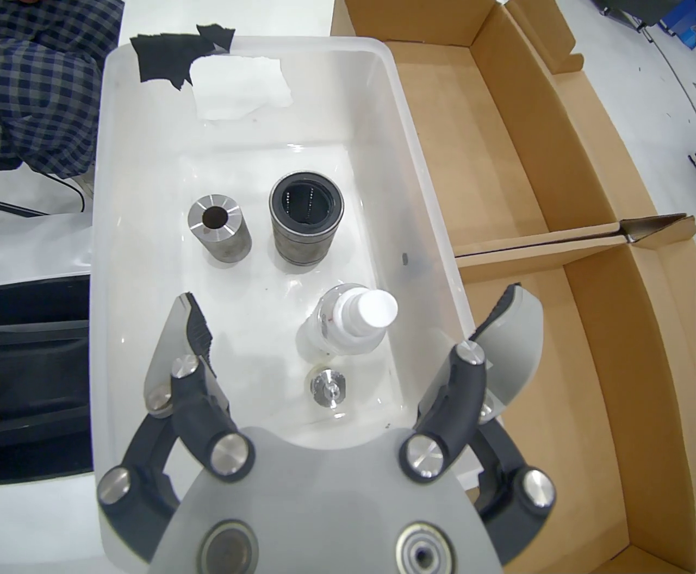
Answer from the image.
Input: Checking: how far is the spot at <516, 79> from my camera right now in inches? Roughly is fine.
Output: 12 inches.
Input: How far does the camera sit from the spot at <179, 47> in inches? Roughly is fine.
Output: 6 inches.
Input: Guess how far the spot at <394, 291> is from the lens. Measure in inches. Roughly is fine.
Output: 9 inches.
